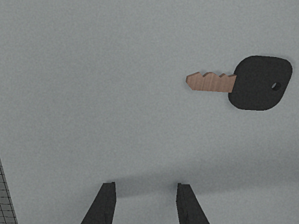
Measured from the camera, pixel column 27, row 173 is 9.8 cm away.
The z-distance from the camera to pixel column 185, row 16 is 6.8 cm.
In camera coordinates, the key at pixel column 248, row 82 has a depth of 7.8 cm.
